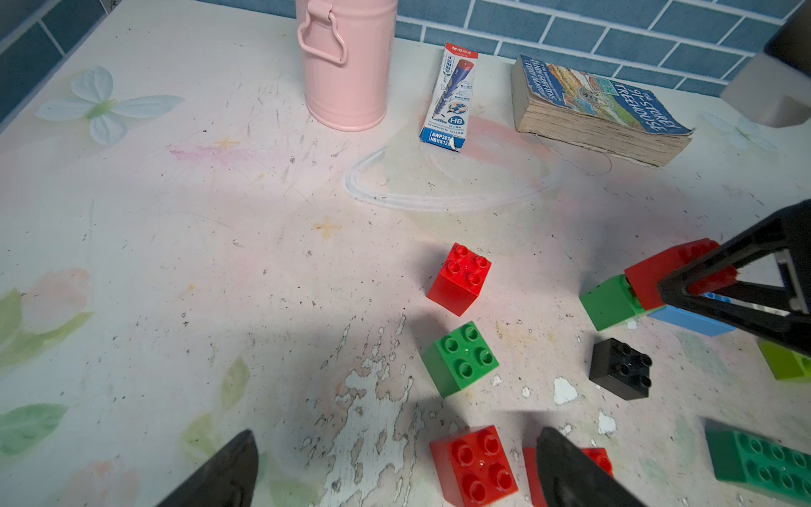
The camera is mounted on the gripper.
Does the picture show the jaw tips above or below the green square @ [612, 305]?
The jaw tips appear below the green square @ [612, 305] in the picture.

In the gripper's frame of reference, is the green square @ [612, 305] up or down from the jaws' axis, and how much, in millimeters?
Move the gripper 39mm down.

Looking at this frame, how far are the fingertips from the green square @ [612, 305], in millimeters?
223mm from the fingertips.

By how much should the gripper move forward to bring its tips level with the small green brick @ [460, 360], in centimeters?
7.5cm ahead.

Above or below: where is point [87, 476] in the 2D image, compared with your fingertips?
In the 2D image, point [87, 476] is below the fingertips.

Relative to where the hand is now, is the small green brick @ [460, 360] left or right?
For the small green brick @ [460, 360], it's right.

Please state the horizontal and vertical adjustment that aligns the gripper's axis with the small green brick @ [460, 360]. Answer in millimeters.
It's 40mm right and 41mm down.

